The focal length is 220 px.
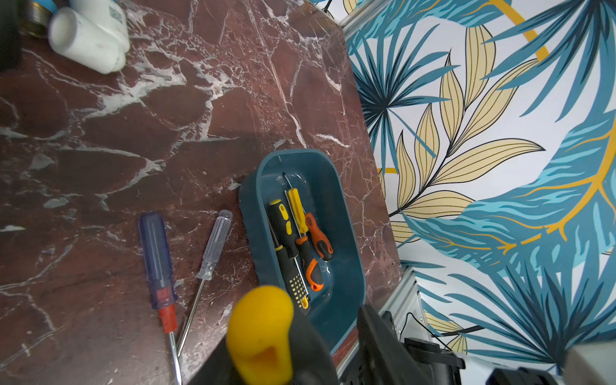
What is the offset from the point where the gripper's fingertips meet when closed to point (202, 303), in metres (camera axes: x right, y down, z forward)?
(-0.113, 0.062, 0.137)

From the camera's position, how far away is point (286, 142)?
1.236ft

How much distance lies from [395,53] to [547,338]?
760mm

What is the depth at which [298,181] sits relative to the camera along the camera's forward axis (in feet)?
1.211

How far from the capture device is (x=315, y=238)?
1.169 ft

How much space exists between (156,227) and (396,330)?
543 millimetres

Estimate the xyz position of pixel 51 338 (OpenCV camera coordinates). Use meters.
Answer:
(-0.186, 0.100, 0.156)

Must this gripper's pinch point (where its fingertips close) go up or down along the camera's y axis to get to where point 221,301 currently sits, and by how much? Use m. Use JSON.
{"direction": "down", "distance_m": 0.067}

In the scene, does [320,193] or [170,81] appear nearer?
[170,81]

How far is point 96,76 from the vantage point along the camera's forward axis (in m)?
0.205

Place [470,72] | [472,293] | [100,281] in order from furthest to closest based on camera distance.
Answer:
1. [472,293]
2. [470,72]
3. [100,281]

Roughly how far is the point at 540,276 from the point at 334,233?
1.649ft

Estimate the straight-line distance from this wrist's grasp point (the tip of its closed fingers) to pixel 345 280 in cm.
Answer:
29.3

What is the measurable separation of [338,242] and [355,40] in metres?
0.633

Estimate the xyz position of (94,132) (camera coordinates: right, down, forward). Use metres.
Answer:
(-0.194, -0.050, 0.196)

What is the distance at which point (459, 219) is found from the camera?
22.38 inches

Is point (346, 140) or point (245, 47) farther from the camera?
point (346, 140)

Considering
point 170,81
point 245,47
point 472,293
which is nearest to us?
point 170,81

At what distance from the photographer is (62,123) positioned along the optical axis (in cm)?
18.2

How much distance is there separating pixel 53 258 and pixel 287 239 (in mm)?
219

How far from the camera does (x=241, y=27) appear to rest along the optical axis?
351 mm

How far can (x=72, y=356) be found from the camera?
0.529 ft

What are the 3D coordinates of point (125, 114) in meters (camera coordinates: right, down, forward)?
(-0.182, -0.073, 0.216)

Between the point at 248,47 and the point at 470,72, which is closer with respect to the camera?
the point at 248,47

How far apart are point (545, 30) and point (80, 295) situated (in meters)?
0.799

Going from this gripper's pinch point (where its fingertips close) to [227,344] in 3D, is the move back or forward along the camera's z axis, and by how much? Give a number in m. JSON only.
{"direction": "back", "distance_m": 0.030}

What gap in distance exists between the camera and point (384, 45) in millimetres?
636
